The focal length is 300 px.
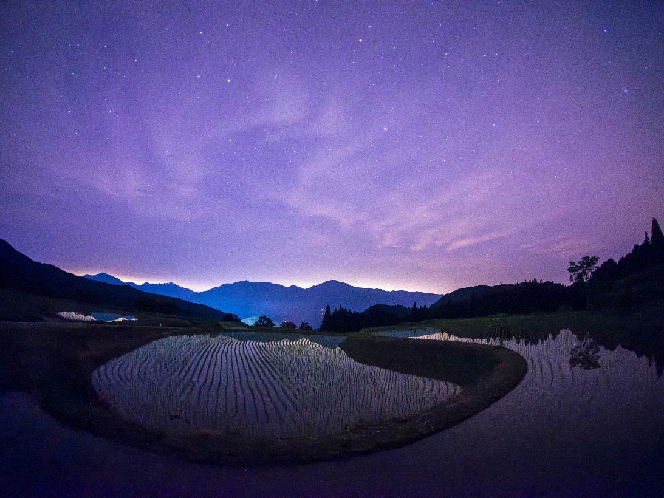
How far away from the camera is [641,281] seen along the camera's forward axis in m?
52.5

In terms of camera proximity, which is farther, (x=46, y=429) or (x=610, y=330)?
(x=610, y=330)

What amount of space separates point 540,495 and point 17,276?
114 metres

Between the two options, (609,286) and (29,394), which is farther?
(609,286)

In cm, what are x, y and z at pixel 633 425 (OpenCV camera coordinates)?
(943, 553, 903)

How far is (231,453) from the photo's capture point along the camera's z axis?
8.29 meters

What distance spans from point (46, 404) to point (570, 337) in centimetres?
3709

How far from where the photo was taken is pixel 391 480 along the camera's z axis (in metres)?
7.05

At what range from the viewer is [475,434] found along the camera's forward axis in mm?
9337

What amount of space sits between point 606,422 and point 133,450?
1420 centimetres

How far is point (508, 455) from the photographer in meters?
7.89

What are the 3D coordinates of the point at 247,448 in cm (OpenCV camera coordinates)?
(-231, 557, 857)

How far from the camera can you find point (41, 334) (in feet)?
80.8

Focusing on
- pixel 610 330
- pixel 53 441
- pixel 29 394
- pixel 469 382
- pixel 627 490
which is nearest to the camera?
pixel 627 490

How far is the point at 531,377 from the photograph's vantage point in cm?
1547

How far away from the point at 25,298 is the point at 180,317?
29360mm

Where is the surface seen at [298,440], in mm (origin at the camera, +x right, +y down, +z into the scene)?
(-958, 5721, 9081)

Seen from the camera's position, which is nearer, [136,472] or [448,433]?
[136,472]

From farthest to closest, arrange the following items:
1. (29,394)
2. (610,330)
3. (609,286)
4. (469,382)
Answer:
(609,286), (610,330), (469,382), (29,394)

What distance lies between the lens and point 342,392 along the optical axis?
576 inches

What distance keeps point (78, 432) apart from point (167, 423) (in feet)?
7.80

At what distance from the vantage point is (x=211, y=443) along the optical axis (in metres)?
8.89

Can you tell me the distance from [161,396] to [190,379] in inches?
132
